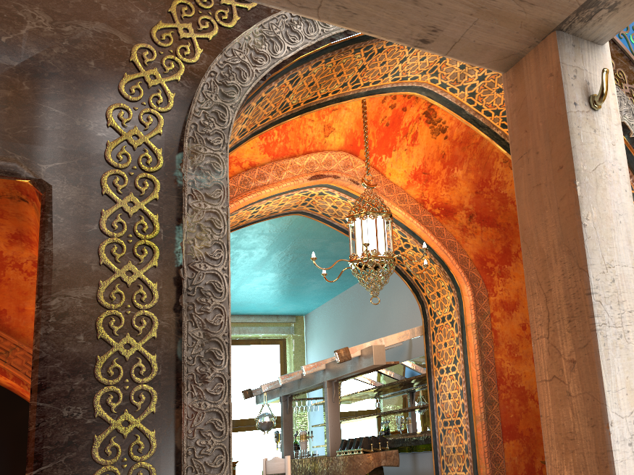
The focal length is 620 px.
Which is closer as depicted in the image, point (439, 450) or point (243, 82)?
point (243, 82)

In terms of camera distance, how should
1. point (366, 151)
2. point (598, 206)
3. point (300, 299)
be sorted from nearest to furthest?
point (598, 206) → point (366, 151) → point (300, 299)

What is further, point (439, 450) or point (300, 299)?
point (300, 299)

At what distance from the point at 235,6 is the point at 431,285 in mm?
5159

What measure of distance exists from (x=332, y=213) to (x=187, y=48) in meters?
4.69

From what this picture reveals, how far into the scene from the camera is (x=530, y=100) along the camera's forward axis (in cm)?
172

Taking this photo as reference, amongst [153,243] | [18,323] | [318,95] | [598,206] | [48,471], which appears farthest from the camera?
[18,323]

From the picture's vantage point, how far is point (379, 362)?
25.9 feet

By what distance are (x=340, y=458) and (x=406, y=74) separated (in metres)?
5.29

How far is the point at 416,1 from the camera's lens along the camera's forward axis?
61.9 inches

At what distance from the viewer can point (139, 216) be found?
3.32 metres

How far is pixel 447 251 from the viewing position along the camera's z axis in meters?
7.63

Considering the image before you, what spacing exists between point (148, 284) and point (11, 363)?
127 inches

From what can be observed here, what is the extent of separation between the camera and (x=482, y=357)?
7417 millimetres

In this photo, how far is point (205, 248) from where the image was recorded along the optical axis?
10.7 ft

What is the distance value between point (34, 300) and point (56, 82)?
3.21 metres

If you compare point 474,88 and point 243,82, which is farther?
point 474,88

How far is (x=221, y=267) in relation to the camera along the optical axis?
325 centimetres

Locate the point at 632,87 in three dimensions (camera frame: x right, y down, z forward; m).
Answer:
(2.70, -1.35, 5.08)

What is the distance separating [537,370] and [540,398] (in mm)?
77

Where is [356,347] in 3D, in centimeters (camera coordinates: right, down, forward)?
(53, 145, 827)

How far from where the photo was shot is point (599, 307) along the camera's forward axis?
4.61 ft

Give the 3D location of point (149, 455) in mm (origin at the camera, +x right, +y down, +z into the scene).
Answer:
(-712, 978, 2972)
